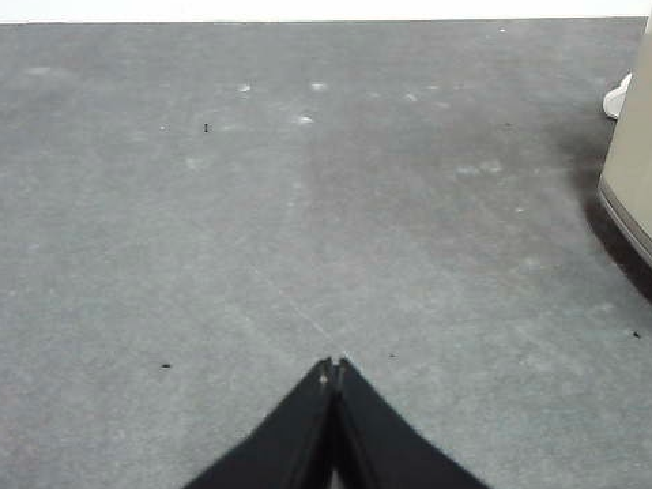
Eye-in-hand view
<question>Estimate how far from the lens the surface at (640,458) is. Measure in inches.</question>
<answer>9.3</answer>
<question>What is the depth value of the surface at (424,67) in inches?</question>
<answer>23.1</answer>
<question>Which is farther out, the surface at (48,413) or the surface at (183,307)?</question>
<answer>surface at (183,307)</answer>
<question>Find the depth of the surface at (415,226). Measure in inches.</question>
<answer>14.4</answer>
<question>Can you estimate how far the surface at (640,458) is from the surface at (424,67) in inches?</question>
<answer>17.0</answer>
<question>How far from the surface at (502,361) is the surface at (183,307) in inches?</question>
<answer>6.0</answer>
